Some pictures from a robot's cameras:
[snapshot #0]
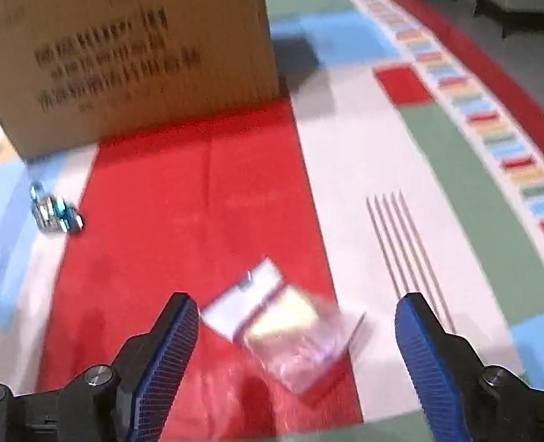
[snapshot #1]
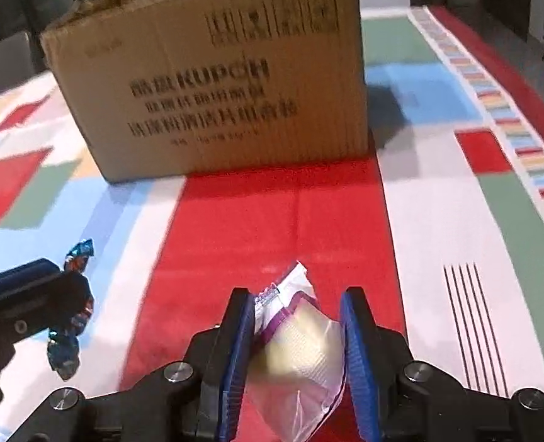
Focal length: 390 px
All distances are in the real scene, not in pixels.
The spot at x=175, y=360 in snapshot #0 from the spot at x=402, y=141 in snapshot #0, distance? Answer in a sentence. distance from the spot at x=175, y=360 in snapshot #0 to the spot at x=402, y=141 in snapshot #0 is roughly 19.1 centimetres
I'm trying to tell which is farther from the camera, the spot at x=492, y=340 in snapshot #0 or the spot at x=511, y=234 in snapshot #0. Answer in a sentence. Between the spot at x=492, y=340 in snapshot #0 and the spot at x=511, y=234 in snapshot #0, the one lying at greater depth is the spot at x=511, y=234 in snapshot #0.
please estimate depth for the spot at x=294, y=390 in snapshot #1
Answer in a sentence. Looking through the camera, the spot at x=294, y=390 in snapshot #1 is about 10.9 centimetres away.
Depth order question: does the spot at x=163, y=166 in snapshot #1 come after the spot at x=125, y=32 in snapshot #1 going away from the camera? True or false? True.
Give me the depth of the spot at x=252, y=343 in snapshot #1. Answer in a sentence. Relative to the camera, the spot at x=252, y=343 in snapshot #1 sits at a depth of 11.3 centimetres.
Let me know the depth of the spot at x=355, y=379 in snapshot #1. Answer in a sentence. The spot at x=355, y=379 in snapshot #1 appears at a camera distance of 8.9 centimetres.
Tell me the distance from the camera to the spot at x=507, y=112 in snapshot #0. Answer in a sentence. The spot at x=507, y=112 in snapshot #0 appears at a camera distance of 23.1 centimetres.
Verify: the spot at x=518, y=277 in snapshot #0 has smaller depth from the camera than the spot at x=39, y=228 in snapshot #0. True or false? True.
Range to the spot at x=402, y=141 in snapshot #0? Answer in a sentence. Seen from the camera, the spot at x=402, y=141 in snapshot #0 lies at a depth of 23.0 centimetres.
